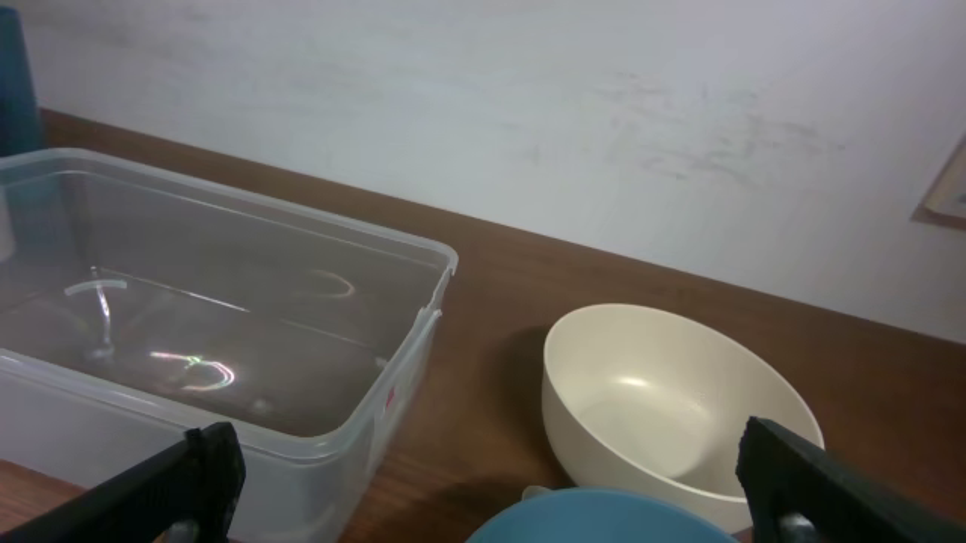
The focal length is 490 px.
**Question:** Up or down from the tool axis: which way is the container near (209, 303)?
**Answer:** Down.

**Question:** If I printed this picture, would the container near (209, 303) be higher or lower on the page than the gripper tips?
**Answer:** Higher.

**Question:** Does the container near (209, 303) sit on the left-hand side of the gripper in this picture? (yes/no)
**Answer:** Yes.

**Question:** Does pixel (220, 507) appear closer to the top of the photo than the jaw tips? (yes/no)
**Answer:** No.

